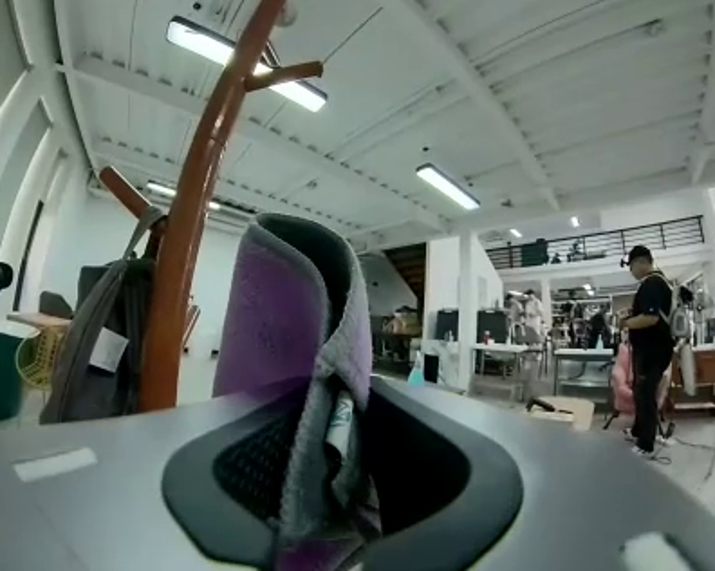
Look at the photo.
- estimated depth of point column 589, row 141: 7 ft.
- point column 374, row 138 depth estimate: 8 ft.
- range point column 524, row 279 to point column 589, row 141: 10 ft.
- camera distance point column 524, row 279 minus point column 573, row 114: 9 ft.
- depth order point column 177, row 318 vs point column 587, row 103 - farther: Point column 587, row 103.
- viewer distance to point column 387, row 187: 12 ft.
- Euclidean point column 587, row 103–point column 177, row 318: 10 ft.
